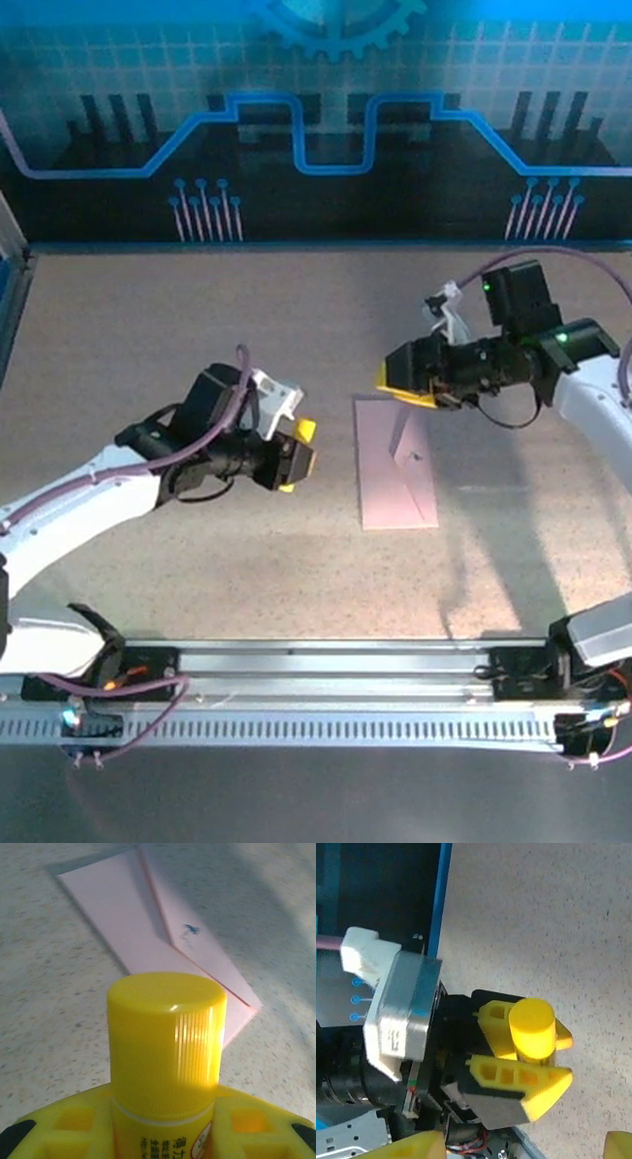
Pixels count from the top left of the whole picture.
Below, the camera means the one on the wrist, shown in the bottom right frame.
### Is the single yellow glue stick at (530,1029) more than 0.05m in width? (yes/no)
no

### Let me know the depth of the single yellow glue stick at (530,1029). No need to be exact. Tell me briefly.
0.20m from the camera.

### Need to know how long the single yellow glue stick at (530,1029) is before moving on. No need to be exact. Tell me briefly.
Roughly 0.04m at its longest.

